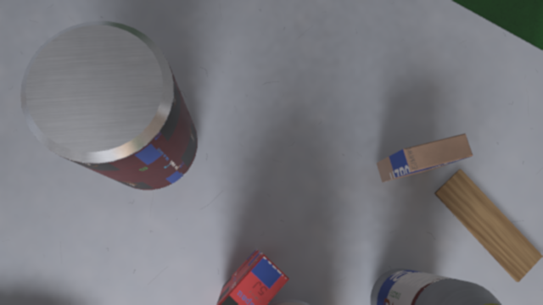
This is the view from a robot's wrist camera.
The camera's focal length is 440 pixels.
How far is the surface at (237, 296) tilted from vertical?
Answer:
around 90°
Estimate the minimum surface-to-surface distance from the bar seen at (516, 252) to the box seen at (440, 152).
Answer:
around 1.2 cm
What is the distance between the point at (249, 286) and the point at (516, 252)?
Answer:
around 21.2 cm
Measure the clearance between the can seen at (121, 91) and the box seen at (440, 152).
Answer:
around 12.9 cm
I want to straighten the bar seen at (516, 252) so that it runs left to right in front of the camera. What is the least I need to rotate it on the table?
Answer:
around 48°
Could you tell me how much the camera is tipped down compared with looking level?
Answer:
around 78°
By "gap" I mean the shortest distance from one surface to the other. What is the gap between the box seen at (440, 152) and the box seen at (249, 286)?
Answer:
around 9.7 cm
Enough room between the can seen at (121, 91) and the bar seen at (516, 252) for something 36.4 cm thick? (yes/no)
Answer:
no
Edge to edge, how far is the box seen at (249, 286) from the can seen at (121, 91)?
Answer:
around 7.1 cm
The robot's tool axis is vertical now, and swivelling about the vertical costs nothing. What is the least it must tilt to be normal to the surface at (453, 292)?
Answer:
around 70°
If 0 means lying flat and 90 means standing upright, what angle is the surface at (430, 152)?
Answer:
around 0°
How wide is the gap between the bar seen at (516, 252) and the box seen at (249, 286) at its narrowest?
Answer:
around 12.7 cm
